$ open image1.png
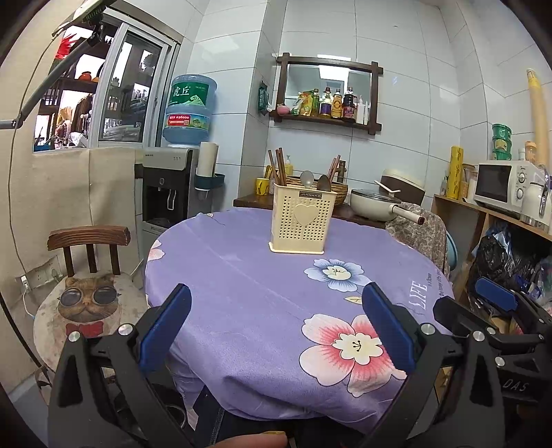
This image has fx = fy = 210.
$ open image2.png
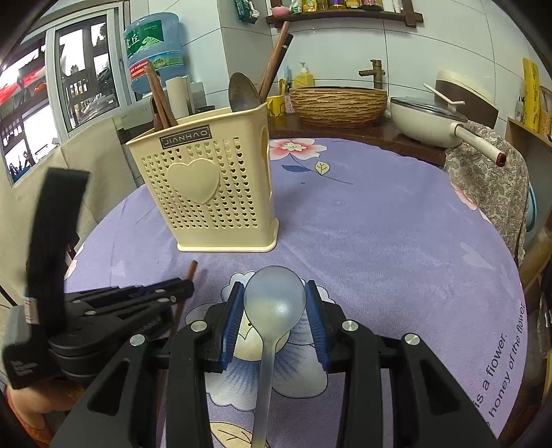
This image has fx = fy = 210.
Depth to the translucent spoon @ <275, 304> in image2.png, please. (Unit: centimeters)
11.7 cm
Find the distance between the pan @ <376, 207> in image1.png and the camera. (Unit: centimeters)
94.0 cm
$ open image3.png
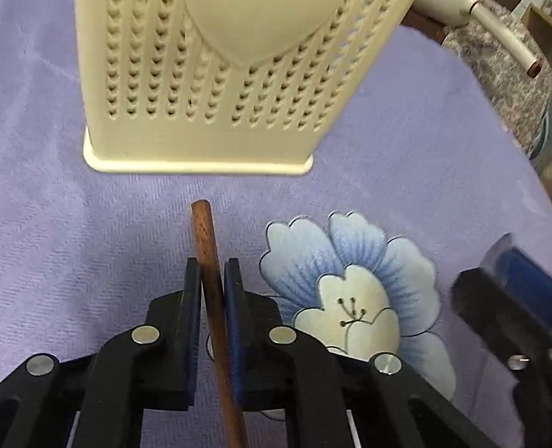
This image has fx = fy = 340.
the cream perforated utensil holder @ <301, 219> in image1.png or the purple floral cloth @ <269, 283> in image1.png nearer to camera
The purple floral cloth
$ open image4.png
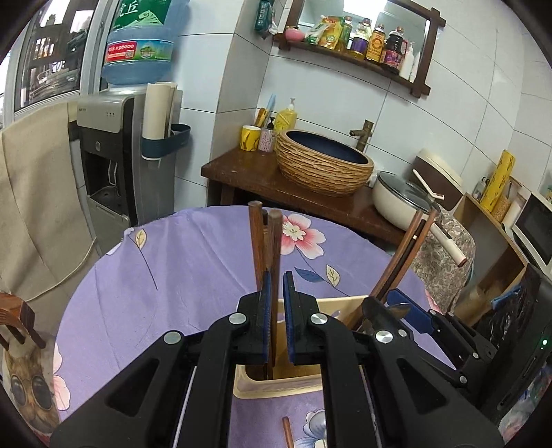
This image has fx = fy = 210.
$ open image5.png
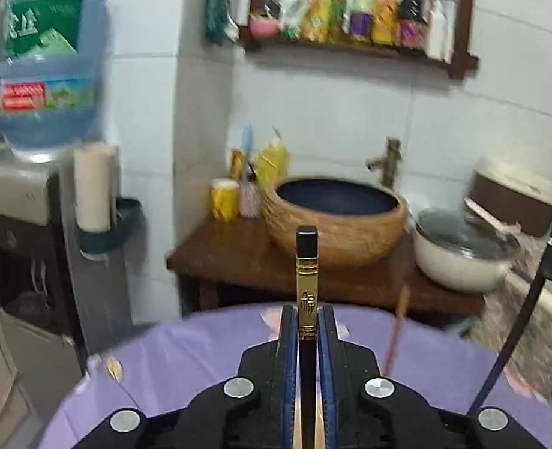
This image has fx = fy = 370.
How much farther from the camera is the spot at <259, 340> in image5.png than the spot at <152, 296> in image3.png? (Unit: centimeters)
48.2 cm
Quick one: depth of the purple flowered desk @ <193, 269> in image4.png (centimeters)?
34.5 cm
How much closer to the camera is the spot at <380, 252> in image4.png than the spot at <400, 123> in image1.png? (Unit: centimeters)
68.3 cm
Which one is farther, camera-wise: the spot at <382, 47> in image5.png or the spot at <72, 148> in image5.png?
The spot at <382, 47> in image5.png
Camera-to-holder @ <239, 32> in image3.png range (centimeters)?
11.1 cm
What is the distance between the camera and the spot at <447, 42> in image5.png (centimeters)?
93.4 cm
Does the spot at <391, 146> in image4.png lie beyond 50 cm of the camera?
Yes
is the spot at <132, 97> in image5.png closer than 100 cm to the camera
Yes
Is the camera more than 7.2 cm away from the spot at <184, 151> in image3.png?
Yes
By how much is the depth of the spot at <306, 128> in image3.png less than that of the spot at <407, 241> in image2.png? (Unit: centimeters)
4.3 cm
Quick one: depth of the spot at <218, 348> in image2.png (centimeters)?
6.7 cm
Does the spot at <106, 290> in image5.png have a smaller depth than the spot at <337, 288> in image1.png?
No
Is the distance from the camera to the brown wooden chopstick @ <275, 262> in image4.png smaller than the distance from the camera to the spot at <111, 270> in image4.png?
Yes
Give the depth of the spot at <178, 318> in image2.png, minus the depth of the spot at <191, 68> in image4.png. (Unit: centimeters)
-38.4 cm
